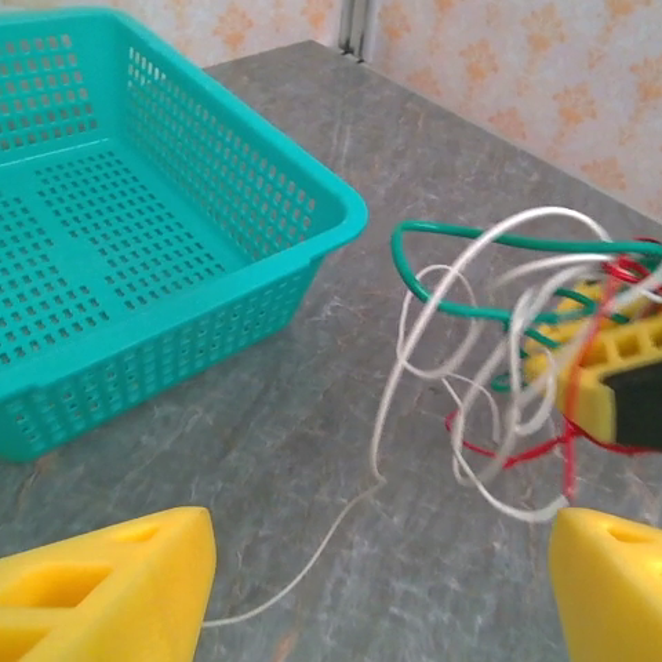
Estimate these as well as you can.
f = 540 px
Prompt: fingertips to the teal basket located at (137, 228), forward component along the gripper's axis only, in cm?
Response: 35.0cm

Prompt: Is it a move to the right to line the TCP up with the teal basket located at (137, 228)? Write 1 for yes and 0 for no.
Response: 0

